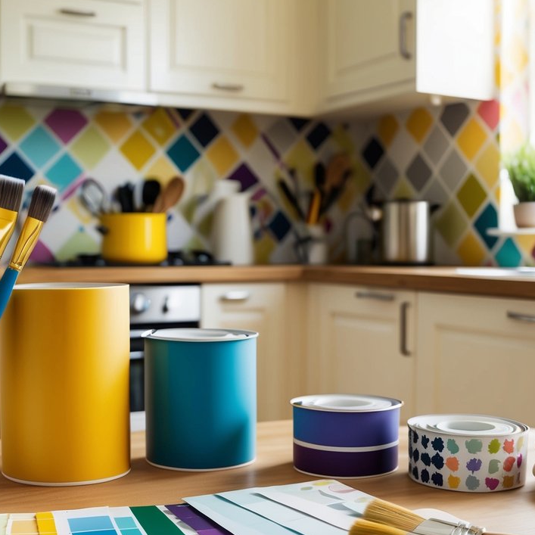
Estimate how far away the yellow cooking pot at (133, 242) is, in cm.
318.8
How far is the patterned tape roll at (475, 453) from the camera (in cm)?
77.9
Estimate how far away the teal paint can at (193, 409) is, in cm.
83.8
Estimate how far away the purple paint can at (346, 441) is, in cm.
82.6
